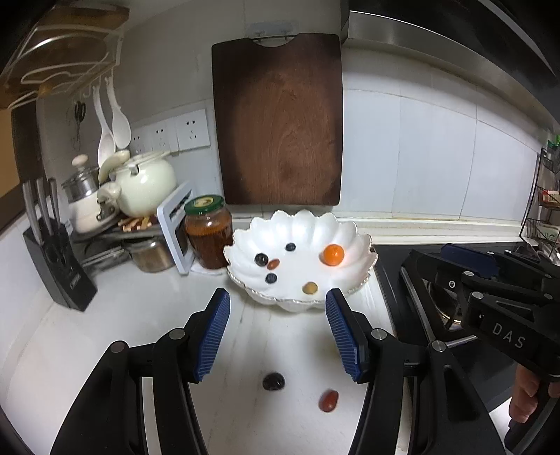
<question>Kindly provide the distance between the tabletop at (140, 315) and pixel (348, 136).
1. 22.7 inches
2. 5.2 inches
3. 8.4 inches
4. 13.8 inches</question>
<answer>1. 22.7 inches</answer>
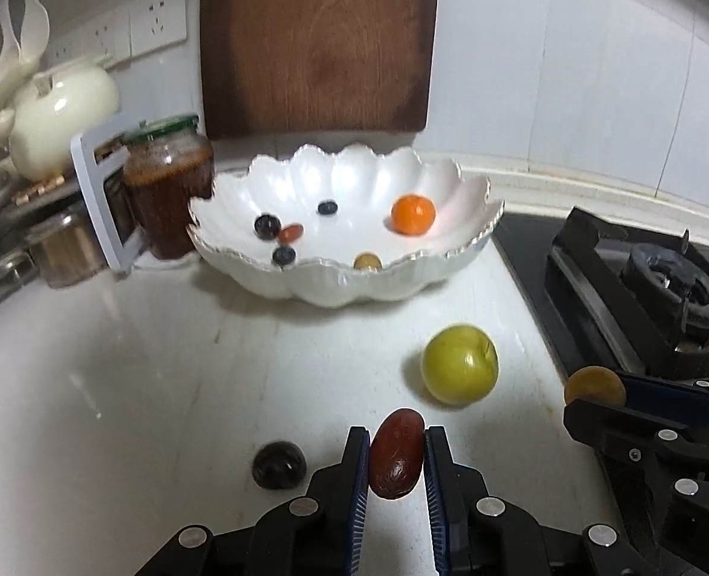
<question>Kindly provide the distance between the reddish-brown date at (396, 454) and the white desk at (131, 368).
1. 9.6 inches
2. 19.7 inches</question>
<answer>1. 9.6 inches</answer>
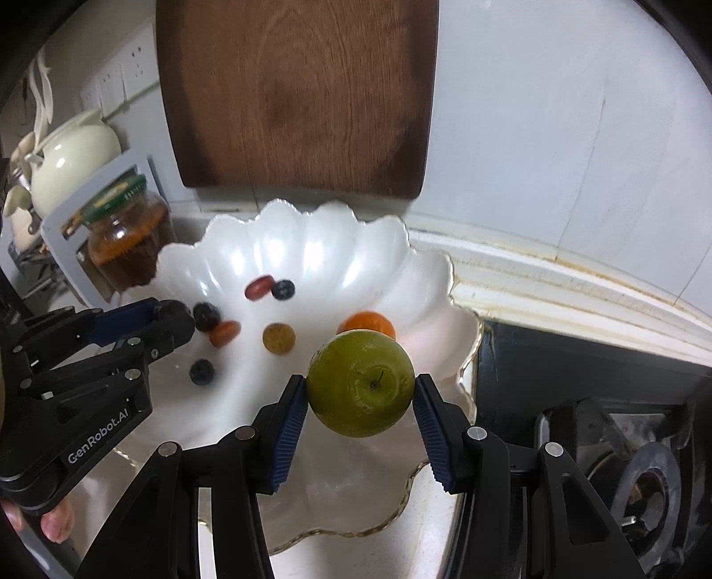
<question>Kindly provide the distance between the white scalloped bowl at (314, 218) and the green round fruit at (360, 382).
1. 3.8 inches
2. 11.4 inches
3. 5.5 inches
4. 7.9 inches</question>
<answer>4. 7.9 inches</answer>
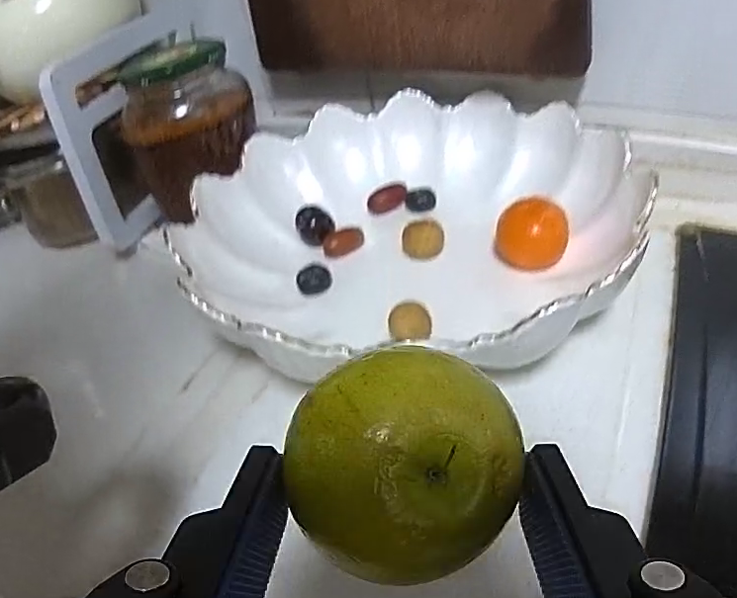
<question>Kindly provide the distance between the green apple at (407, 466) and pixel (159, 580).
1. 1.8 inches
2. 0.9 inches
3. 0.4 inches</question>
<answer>1. 1.8 inches</answer>
